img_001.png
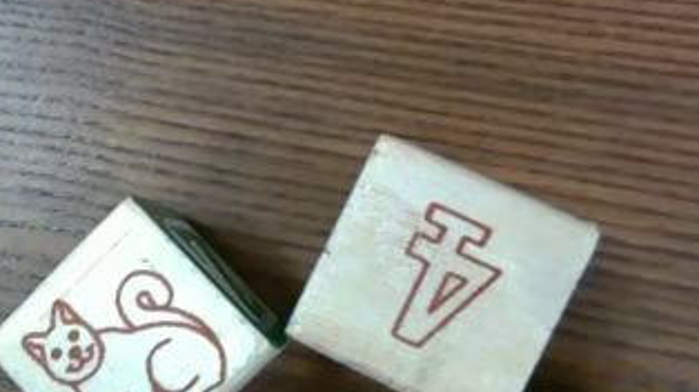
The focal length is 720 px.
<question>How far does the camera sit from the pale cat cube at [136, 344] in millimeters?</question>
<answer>It's about 93 mm away.</answer>
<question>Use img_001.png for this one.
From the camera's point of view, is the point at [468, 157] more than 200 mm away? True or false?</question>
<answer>false</answer>
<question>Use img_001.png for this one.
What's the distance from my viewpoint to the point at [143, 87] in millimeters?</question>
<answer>Roughly 127 mm.</answer>
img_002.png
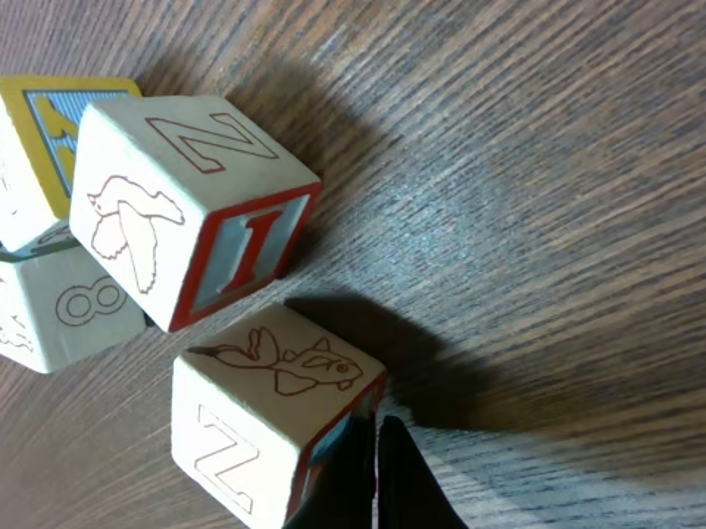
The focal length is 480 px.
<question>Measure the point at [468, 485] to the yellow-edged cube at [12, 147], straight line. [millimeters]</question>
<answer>Approximately 114 mm.</answer>
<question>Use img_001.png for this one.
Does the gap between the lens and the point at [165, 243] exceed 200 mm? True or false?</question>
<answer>false</answer>
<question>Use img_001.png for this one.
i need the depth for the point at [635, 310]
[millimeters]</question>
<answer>Looks like 125 mm.</answer>
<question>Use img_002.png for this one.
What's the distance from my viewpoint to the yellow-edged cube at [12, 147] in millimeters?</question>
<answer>Looks like 96 mm.</answer>
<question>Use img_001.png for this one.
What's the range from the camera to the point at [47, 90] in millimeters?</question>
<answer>Depth: 127 mm.</answer>
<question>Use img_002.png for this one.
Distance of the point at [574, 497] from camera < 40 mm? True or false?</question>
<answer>false</answer>
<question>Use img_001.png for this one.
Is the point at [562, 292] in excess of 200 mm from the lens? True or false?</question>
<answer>false</answer>
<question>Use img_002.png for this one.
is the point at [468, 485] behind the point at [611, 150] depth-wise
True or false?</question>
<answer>true</answer>
